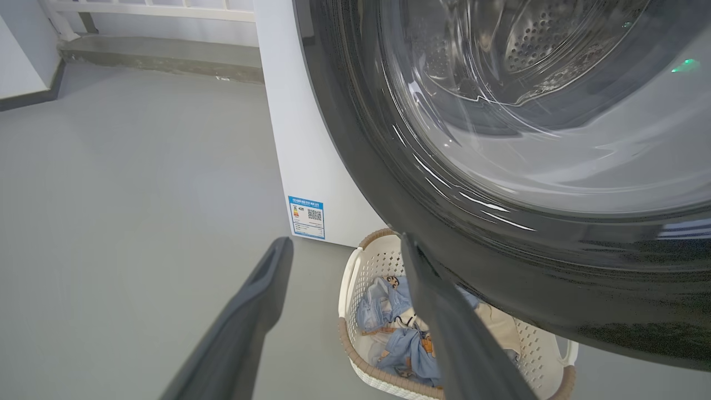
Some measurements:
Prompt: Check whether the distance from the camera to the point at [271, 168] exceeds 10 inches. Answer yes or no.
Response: Yes

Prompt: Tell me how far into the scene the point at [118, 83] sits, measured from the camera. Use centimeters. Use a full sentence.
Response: Along the camera's viewing axis, the point at [118, 83] is 100 centimeters out.

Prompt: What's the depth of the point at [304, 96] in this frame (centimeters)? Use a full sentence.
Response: Measured from the camera, the point at [304, 96] is 34 centimeters away.

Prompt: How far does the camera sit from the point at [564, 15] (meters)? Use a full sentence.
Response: In this image, the depth of the point at [564, 15] is roughly 0.27 meters.

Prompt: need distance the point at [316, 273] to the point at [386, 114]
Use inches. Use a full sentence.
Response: The distance of the point at [316, 273] from the point at [386, 114] is about 13 inches.

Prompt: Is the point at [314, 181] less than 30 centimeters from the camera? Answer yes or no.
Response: No

